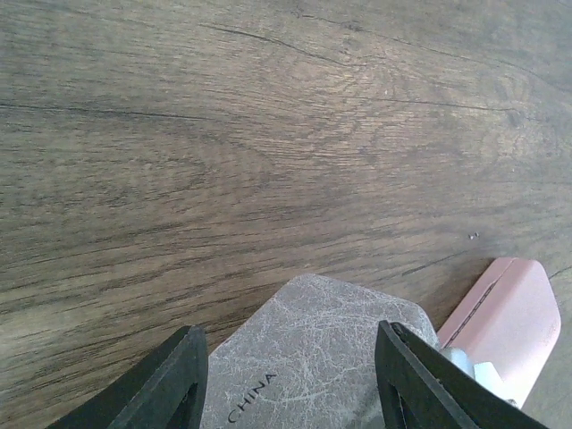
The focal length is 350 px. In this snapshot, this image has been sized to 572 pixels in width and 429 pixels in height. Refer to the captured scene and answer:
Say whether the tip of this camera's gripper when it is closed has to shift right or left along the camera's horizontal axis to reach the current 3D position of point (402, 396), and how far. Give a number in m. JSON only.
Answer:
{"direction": "right", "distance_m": 0.024}

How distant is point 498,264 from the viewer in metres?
0.269

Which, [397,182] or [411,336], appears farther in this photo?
[397,182]

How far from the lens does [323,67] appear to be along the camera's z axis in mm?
200

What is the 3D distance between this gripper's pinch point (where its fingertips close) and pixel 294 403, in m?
0.020

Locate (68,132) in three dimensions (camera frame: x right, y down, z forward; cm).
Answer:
(-8.4, -3.2, 13.2)

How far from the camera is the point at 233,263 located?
0.164 m

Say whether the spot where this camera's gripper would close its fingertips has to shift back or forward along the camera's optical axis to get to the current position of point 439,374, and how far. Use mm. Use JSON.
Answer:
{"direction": "back", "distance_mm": 31}

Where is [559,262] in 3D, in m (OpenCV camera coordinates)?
(0.267, 0.044, 0.342)

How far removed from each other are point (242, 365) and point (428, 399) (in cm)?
7.2

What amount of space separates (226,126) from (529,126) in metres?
0.306

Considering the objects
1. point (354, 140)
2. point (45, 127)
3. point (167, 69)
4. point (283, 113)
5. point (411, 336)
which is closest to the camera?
point (411, 336)

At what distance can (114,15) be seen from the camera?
14.3cm

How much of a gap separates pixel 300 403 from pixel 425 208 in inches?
6.96

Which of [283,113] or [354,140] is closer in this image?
[283,113]

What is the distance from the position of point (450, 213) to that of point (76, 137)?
0.771ft

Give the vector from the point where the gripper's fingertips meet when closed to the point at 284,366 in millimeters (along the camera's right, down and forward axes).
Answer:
(-2, 13, 17)

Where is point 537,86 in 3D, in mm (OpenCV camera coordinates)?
(243, -129, 339)

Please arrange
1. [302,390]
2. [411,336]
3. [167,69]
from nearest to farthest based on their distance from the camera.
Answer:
1. [411,336]
2. [302,390]
3. [167,69]

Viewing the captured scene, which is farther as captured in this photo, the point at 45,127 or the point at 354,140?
the point at 354,140

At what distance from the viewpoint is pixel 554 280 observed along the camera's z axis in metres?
0.336

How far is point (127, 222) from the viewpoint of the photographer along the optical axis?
0.141 m

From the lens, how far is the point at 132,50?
0.146 meters

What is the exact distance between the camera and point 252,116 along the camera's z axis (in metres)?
0.174

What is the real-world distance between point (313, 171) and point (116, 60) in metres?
0.105

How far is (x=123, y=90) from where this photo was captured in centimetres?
14.3

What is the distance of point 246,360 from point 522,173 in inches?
12.23
